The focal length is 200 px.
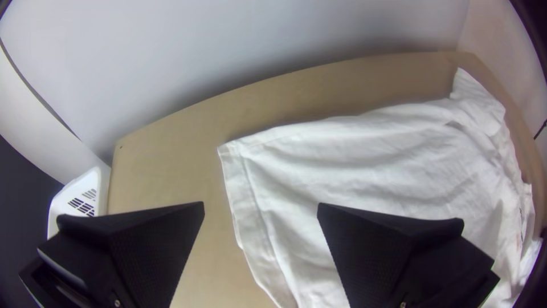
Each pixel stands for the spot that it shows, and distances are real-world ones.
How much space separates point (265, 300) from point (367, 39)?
2.318ft

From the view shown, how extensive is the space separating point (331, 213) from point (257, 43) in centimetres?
50.0

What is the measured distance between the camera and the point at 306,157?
242mm

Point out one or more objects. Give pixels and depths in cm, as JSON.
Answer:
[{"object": "t-shirt", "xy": [365, 160], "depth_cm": 22.5}]

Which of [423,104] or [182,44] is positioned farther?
[182,44]

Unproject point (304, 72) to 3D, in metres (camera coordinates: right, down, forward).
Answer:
(0.083, -0.160, 0.336)

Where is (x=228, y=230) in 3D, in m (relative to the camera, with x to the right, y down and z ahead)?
(-0.038, 0.087, 0.225)

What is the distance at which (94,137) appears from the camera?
22.57 inches

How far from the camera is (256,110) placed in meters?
0.309

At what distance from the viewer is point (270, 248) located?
0.635ft

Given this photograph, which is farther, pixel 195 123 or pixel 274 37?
pixel 274 37

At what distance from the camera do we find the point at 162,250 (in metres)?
0.065

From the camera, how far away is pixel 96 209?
10.36 inches

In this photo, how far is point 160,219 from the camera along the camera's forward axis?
0.214ft

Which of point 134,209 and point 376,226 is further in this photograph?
point 134,209

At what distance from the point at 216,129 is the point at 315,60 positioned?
419 mm

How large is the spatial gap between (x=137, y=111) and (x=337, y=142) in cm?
60.6

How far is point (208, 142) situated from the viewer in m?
0.298
